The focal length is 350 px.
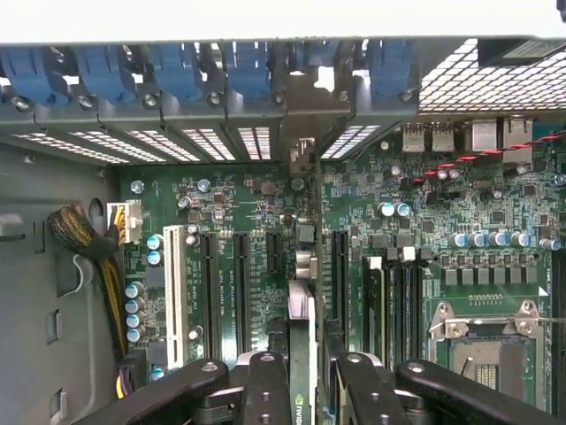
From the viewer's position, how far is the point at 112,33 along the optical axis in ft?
0.223

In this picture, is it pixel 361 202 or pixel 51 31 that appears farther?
pixel 361 202

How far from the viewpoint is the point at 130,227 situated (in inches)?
7.83

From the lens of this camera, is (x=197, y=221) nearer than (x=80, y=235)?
No

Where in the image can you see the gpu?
(301, 310)

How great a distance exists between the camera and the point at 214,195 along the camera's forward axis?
0.714ft

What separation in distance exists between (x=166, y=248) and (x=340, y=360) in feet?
0.447

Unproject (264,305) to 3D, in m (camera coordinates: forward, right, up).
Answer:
(0.220, -0.011, -0.056)

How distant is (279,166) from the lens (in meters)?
0.219

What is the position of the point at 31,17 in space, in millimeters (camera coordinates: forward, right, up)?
(67, -49, 39)

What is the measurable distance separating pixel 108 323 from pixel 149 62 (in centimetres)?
16.6

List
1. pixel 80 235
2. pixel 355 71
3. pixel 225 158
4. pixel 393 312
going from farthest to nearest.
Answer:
pixel 393 312 > pixel 225 158 > pixel 80 235 > pixel 355 71

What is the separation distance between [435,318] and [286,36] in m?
0.208

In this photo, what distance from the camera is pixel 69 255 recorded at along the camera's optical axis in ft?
0.564

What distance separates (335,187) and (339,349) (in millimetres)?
124

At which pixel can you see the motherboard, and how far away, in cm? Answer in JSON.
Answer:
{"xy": [221, 204], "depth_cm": 21.8}

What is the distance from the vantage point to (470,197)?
222mm

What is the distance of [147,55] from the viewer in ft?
0.336

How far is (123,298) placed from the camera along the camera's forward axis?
214 millimetres
